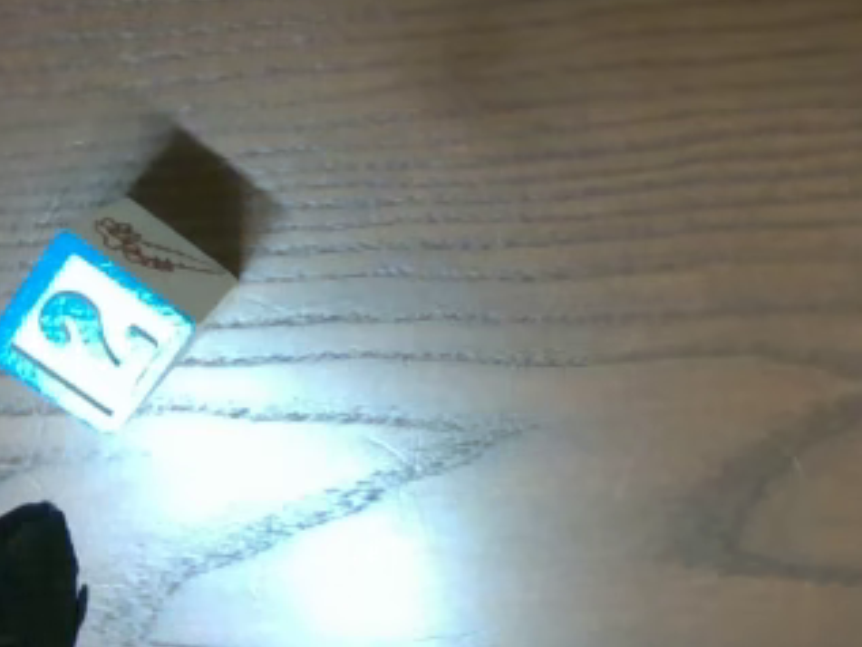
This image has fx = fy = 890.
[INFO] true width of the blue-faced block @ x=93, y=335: 29 mm
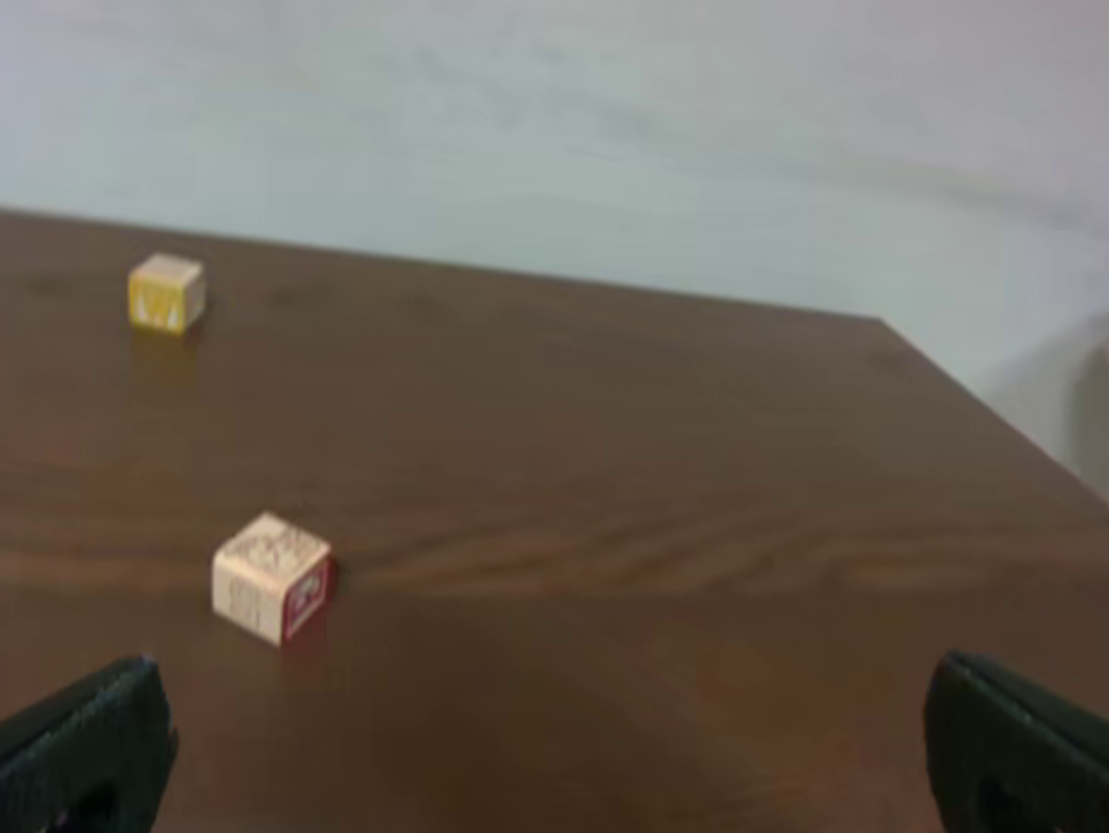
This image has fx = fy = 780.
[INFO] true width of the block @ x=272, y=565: 45 mm
